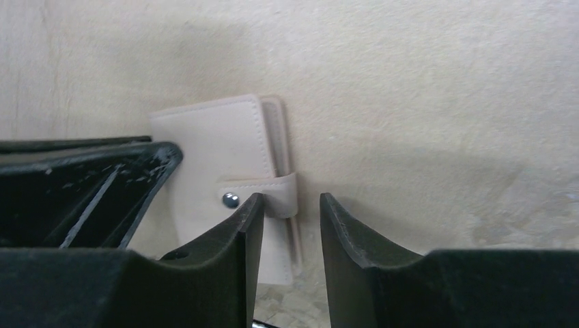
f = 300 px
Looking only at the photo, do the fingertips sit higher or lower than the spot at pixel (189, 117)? Lower
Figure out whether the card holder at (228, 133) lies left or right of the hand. Left
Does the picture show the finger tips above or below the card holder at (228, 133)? Below
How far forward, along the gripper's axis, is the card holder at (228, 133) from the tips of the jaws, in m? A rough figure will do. 0.03 m
